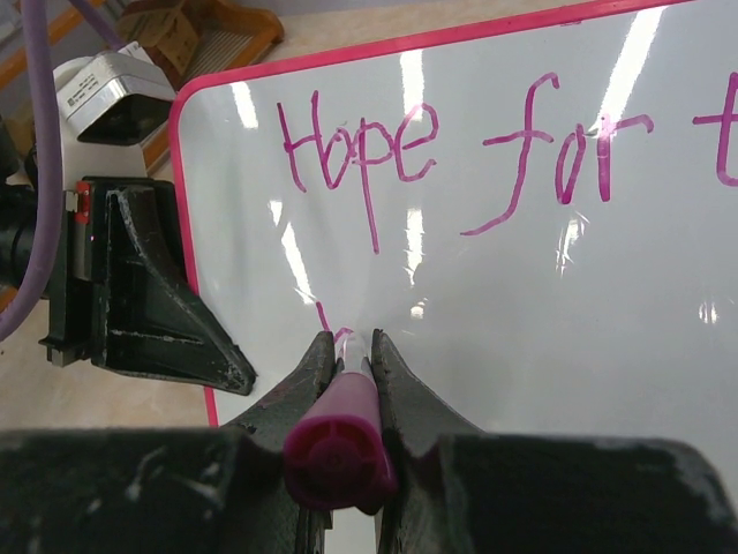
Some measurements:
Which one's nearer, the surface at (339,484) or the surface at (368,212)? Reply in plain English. the surface at (339,484)
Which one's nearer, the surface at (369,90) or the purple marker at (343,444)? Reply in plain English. the purple marker at (343,444)
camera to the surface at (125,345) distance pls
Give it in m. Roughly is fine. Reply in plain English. Somewhere near 0.25 m.
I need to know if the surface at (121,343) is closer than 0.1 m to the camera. No.
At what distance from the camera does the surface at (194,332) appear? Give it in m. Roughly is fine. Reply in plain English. The surface at (194,332) sits about 0.24 m away.
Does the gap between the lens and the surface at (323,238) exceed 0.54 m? No.
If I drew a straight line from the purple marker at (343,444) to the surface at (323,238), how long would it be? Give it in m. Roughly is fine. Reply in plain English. My estimate is 0.16 m.
